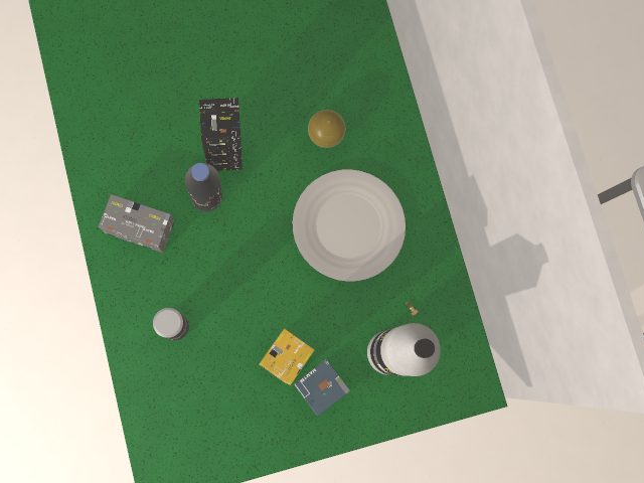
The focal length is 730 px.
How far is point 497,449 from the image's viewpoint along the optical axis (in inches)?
81.48

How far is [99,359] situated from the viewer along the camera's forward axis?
2.009 metres

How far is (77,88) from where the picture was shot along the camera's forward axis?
4.893 ft

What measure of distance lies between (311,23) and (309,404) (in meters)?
0.791

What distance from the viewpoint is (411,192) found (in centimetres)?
152.0

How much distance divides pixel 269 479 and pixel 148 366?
2.425 ft

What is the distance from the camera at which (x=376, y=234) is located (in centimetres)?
149.3

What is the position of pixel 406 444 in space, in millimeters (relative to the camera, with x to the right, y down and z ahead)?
(234, 565, 2048)

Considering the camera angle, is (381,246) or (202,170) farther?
(381,246)

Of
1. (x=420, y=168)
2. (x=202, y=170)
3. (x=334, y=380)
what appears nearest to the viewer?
(x=202, y=170)

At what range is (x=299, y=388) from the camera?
55.17 inches

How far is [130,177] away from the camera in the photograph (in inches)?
57.87

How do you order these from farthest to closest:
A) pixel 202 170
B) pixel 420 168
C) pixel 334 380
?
pixel 420 168 → pixel 334 380 → pixel 202 170

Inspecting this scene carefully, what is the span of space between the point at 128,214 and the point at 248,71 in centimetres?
39.9

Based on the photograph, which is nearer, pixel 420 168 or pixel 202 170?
pixel 202 170

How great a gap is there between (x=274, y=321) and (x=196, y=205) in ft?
0.900

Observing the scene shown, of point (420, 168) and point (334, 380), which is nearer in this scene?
point (334, 380)

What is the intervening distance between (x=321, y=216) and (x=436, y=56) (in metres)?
0.438

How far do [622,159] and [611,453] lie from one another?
87.1 centimetres

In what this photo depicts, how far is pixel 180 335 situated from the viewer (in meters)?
1.355

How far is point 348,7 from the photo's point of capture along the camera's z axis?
1.577m

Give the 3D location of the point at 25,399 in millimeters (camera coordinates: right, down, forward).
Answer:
(-802, 429, 1973)

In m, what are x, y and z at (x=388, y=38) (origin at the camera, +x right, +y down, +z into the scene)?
(0.143, -0.434, 1.574)
